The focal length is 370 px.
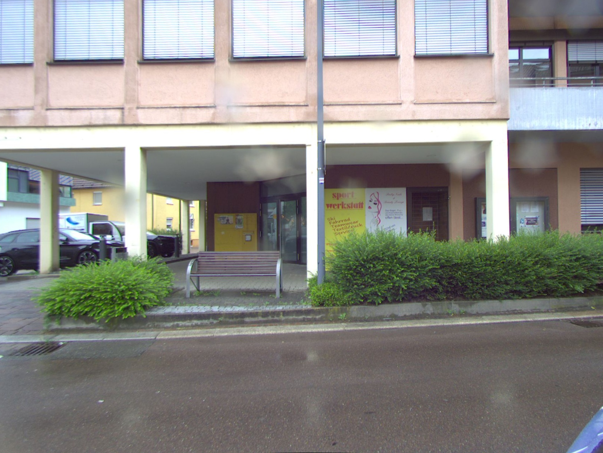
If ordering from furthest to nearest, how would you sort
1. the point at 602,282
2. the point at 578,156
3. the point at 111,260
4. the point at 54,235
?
the point at 54,235 → the point at 578,156 → the point at 602,282 → the point at 111,260

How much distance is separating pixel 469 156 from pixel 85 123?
371 inches

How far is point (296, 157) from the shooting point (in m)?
10.1

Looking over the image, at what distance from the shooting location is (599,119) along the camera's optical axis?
878cm

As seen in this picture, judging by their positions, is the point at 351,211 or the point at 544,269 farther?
the point at 351,211

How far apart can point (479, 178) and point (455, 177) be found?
2.30 feet

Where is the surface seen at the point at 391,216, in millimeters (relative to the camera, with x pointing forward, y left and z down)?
(10700, -2597, -291)

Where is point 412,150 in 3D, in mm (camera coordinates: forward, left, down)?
(9121, -2730, -1812)

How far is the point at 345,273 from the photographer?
6.31 m

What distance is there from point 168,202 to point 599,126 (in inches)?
1480

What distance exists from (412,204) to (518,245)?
4.86 meters

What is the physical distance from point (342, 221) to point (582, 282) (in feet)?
19.0

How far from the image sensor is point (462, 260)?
256 inches

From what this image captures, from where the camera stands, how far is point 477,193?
10508 millimetres

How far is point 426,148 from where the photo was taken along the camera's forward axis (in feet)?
29.4

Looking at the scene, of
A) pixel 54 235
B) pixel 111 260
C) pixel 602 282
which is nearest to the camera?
pixel 111 260

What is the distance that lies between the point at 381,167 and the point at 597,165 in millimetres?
6178

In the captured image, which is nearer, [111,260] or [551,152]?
[111,260]

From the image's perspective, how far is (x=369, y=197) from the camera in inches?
423

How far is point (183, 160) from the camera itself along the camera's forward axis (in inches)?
404

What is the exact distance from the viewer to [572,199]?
33.8ft

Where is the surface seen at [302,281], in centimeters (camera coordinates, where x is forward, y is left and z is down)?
(875, -2, 123)
